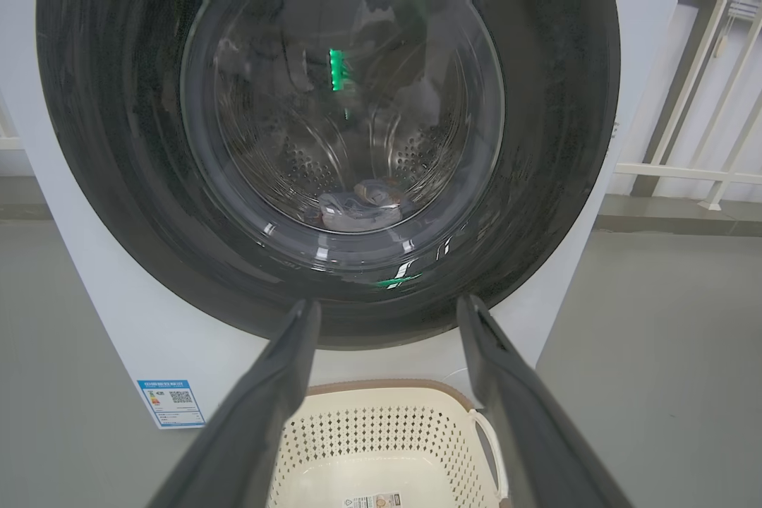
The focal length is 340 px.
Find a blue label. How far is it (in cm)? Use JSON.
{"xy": [170, 403], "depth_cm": 47.4}
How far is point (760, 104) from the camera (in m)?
1.117
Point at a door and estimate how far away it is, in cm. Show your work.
Pixel: (111, 176)
Edge pixels: (73, 173), (597, 173)
Size in pixels = 597 - 73 = 524 px
Real size ≈ 46.0 cm
Depth = focal length × real size / size in pixels = 340 × 46.0 / 524 = 29.8 cm
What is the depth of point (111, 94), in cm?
25.6
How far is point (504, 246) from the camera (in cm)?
36.7
